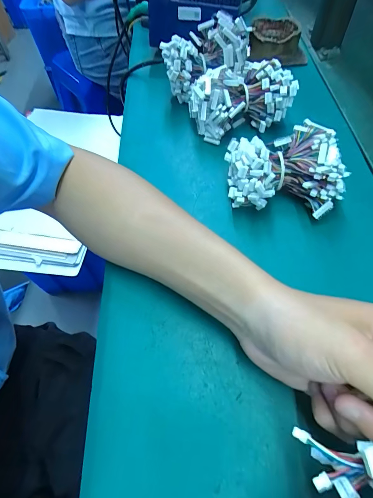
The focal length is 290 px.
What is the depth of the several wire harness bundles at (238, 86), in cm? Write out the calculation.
Edges: (198, 25), (266, 129)
Real size ~ 16.1 cm
Size in pixels = sqrt((266 - 198)**2 + (129 - 25)**2) = 124 px
Depth = focal length * real size / size in pixels = 290 * 16.1 / 124 = 37.7 cm
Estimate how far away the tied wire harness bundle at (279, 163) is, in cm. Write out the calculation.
Edges: (228, 174), (350, 174)
Real size ~ 13.3 cm
Size in pixels = 350 - 228 = 122 px
Depth = focal length * real size / size in pixels = 290 * 13.3 / 122 = 31.6 cm
